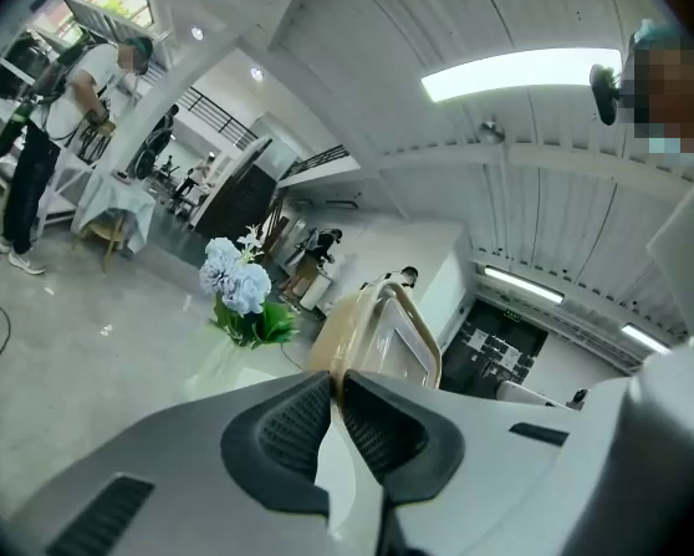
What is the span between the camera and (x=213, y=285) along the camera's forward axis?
226mm

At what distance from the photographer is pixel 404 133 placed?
1.926m

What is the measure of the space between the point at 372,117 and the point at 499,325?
5.055m

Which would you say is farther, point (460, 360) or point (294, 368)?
point (460, 360)

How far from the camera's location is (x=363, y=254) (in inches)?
148.95

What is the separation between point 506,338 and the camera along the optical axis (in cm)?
369.9

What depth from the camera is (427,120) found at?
1.588 meters

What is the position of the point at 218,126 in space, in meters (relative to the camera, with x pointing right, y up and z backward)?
(-3.979, 4.853, -4.244)

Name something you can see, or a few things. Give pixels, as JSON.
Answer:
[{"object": "container", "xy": [374, 324]}]

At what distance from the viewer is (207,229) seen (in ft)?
11.848

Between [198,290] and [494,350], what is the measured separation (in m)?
5.873

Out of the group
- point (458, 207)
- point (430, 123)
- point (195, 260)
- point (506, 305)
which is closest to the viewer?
point (430, 123)

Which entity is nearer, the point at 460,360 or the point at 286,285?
the point at 286,285

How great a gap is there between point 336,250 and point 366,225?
89.6cm

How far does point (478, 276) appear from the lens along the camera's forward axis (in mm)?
3744

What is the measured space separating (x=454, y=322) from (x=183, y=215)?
669.0 centimetres

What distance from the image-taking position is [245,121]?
15.900 ft

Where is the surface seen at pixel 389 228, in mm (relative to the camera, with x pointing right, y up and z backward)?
(863, 997, -3692)
